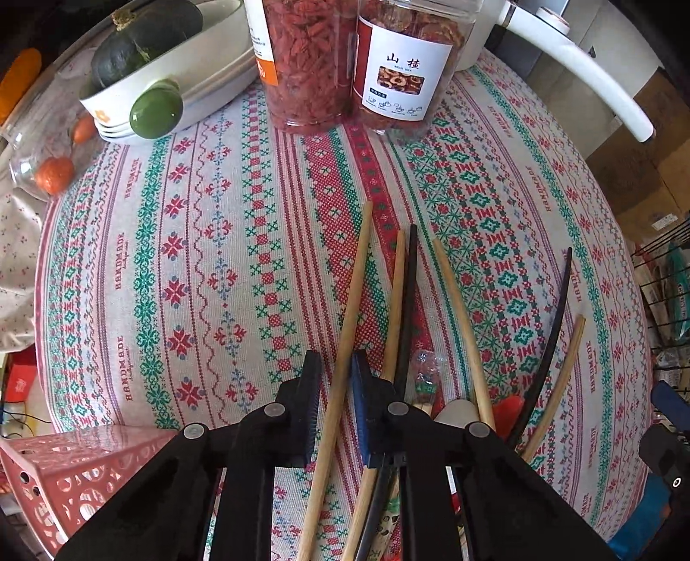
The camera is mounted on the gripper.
Q1. Taking the spot at pixel (x=203, y=416) as the reference, how far behind it is the spot at pixel (x=537, y=169) in depth?
A. 15 centimeters B. 8 centimeters C. 4 centimeters
A1. C.

Q2. Relative to the spot at pixel (x=315, y=120), how far back does the spot at pixel (x=484, y=113) sit (centimetres)? Round it.
A2. 2 centimeters

Q3. How far are the spot at pixel (x=203, y=416) and the spot at pixel (x=484, y=113) from each other?
A. 30 centimeters B. 15 centimeters C. 62 centimeters
A3. A.

Q4. Camera-wise, the spot at pixel (x=540, y=355) or the spot at pixel (x=481, y=137), which is closer?
A. the spot at pixel (x=540, y=355) B. the spot at pixel (x=481, y=137)
A4. A.

Q5. I want to know how far the spot at pixel (x=471, y=335) is from the camera.
A. 8 centimeters B. 12 centimeters
A5. B.

Q6. Can you measure the spot at pixel (x=481, y=137) to the spot at pixel (x=540, y=355)?
A. 104 centimeters B. 56 centimeters C. 16 centimeters D. 30 centimeters
A6. C.

